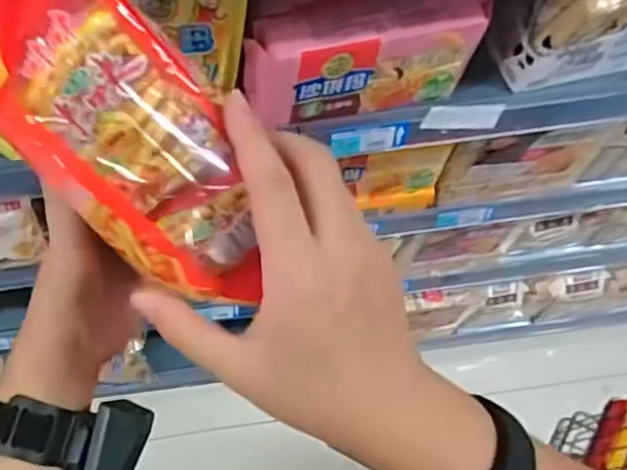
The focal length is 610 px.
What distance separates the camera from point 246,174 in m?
0.26

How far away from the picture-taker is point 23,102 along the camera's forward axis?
0.787ft

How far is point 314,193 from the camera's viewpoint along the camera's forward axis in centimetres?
27.5

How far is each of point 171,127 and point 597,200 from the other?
110.6cm

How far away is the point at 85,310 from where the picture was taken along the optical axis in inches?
13.96

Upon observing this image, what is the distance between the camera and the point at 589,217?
4.289 ft

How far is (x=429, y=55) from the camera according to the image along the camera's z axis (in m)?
0.74

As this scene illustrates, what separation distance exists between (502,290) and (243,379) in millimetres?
1234

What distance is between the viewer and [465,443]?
11.65 inches

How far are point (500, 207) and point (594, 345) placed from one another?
3.157 ft

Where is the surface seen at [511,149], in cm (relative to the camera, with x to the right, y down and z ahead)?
(27.0, -11.7, 94.6)

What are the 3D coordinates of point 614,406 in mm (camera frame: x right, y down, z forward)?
(404, 240, 904)

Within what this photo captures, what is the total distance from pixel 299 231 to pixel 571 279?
1346 millimetres

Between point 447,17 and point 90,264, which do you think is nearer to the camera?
point 90,264

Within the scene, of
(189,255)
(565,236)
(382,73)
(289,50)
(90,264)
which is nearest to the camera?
(189,255)

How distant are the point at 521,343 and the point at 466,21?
1.34 meters

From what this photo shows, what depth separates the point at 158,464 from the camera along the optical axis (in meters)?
1.36

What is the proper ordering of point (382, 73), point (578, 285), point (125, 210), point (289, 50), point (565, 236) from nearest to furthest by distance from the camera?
1. point (125, 210)
2. point (289, 50)
3. point (382, 73)
4. point (565, 236)
5. point (578, 285)

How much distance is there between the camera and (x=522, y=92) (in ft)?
2.79

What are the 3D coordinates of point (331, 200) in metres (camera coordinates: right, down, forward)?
(0.006, -0.015, 0.276)

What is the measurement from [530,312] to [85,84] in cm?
143.4

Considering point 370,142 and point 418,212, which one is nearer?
point 370,142

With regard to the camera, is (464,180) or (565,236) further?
(565,236)
